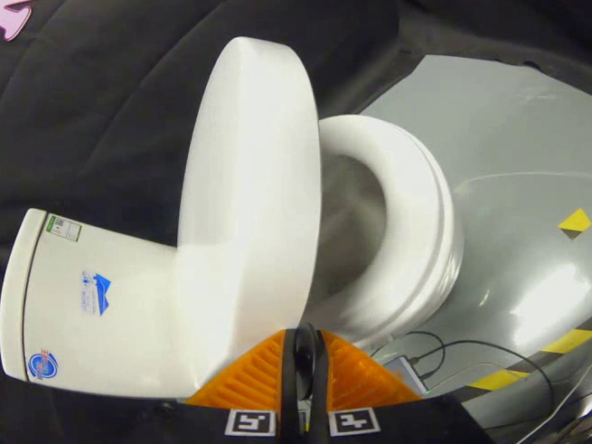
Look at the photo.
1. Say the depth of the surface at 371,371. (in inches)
3.9 in.
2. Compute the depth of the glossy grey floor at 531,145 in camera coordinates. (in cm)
47.1 cm.
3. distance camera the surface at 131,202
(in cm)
84.0 cm.
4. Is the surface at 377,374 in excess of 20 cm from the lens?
No.
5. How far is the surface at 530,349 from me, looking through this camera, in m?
0.374 m.
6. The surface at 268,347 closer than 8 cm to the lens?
No.
